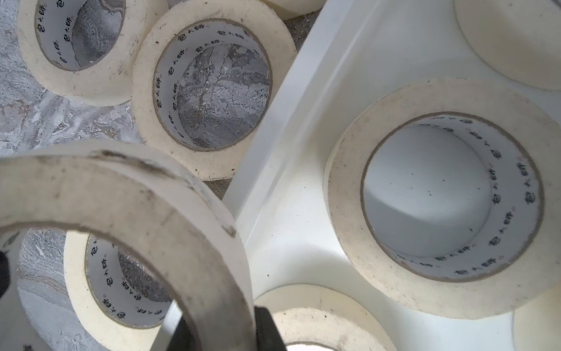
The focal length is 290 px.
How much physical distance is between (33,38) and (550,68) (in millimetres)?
351

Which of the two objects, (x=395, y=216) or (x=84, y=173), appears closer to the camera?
(x=84, y=173)

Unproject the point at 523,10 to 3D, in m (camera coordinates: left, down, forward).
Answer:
(-0.122, -0.079, 0.171)

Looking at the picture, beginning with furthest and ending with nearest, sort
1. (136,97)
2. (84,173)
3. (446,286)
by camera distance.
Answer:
(136,97) > (446,286) > (84,173)

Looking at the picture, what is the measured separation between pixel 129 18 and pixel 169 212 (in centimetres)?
19.0

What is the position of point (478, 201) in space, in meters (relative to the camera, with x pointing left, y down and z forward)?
(-0.118, 0.014, 0.206)

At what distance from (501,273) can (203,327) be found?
0.161 m

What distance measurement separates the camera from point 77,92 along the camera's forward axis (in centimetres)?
20.0

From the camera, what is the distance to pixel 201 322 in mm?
73

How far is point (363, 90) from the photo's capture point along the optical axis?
206 mm

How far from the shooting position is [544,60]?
178 millimetres

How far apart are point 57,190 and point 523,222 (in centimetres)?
21.1

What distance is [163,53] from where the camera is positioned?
0.196 meters

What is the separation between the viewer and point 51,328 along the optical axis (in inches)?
8.97

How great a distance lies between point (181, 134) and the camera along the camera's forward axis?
207mm

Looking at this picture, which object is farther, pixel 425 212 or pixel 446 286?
pixel 425 212

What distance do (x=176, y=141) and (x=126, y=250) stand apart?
0.137 m

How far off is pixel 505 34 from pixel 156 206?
0.202 m

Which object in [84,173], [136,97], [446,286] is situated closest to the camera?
[84,173]

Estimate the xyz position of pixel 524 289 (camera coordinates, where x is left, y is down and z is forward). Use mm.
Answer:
(-116, 51, 170)

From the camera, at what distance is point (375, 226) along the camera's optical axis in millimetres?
208

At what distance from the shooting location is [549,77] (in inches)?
7.50

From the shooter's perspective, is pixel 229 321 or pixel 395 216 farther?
pixel 395 216
